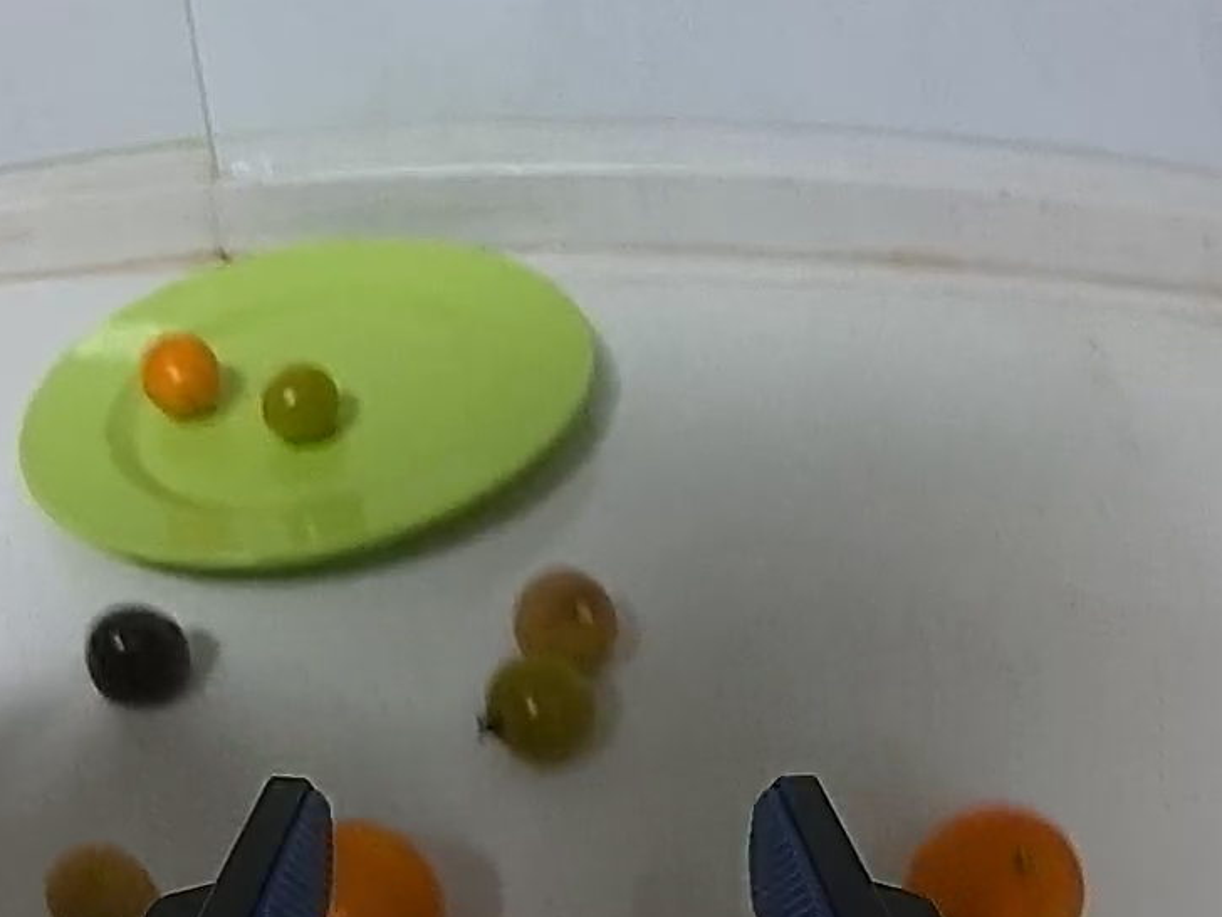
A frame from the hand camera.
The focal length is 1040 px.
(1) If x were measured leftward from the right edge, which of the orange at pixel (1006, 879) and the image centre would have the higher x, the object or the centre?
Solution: the centre
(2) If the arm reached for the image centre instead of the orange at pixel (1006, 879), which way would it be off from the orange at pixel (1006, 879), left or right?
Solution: left
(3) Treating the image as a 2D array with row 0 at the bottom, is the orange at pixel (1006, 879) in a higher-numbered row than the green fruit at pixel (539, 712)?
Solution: no
